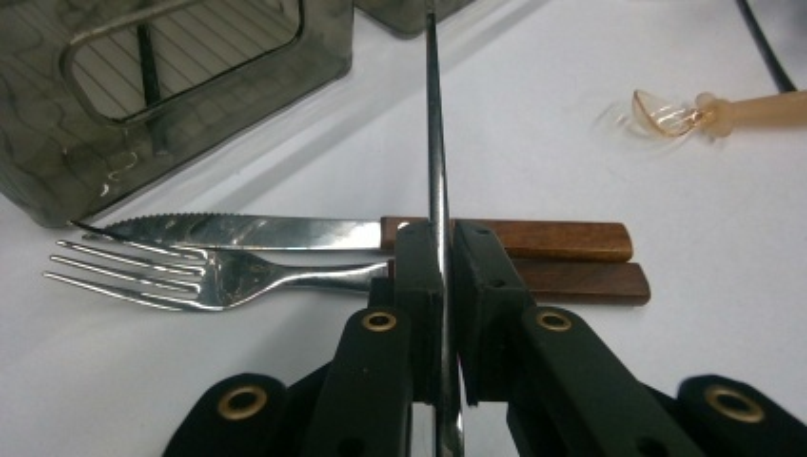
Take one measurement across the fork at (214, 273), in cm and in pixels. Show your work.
Physical span ≈ 2.2 cm
Edges: (210, 311), (218, 251)
Span in the image = √((218 − 210)² + (311 − 251)²) = 61 px
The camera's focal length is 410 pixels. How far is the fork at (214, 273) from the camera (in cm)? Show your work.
Depth = focal length × physical span / span in the image = 410 × 2.2 / 61 = 14.8 cm
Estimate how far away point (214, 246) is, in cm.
15.2
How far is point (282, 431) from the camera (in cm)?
5.4
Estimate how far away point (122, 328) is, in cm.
13.6
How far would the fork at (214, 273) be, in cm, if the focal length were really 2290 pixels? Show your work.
Depth = focal length × physical span / span in the image = 2290 × 2.2 / 61 = 82.6 cm
